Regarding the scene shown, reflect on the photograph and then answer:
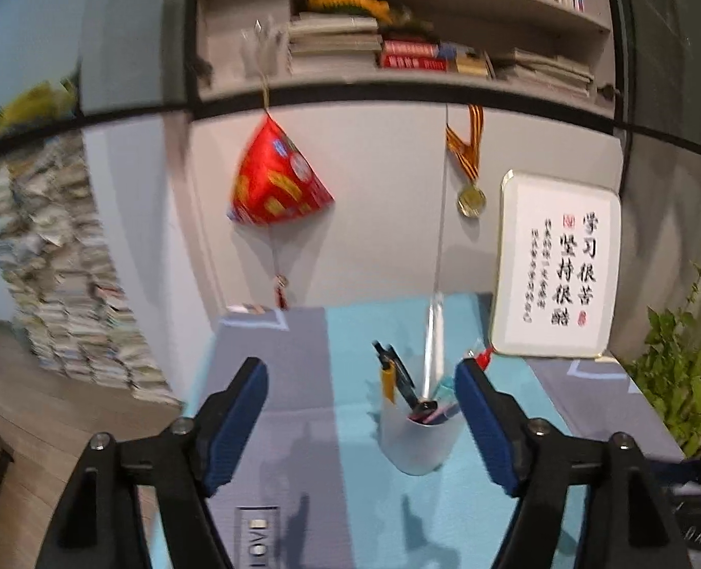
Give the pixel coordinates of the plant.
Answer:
(692, 372)

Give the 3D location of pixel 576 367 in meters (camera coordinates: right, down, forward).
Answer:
(0.304, 0.114, 0.334)

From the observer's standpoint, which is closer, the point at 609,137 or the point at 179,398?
the point at 609,137

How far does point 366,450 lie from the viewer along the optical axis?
0.916ft

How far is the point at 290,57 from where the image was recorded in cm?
51.4

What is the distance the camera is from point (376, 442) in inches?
11.29

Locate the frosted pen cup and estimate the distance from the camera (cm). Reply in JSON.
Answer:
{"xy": [421, 438], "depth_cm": 21.5}

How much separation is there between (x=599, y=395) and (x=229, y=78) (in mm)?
861

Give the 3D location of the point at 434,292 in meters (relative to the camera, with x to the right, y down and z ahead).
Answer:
(0.201, 0.020, 0.736)

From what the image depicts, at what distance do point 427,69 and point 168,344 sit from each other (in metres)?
0.877

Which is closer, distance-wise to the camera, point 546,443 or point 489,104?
point 546,443

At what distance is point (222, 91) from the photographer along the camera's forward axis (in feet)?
1.635

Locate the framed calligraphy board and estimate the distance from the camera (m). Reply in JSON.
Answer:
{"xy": [559, 278], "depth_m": 0.344}

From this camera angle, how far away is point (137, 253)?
1.901ft

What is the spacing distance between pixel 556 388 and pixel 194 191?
2.362 ft

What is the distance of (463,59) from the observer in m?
0.540

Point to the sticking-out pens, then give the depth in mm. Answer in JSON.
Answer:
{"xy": [396, 376], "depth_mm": 234}

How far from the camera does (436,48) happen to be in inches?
18.57

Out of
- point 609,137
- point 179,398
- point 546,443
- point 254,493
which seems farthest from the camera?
point 179,398

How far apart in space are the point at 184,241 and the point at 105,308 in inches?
19.60

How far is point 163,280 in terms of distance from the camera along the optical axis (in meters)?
0.617

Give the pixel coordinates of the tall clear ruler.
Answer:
(432, 344)
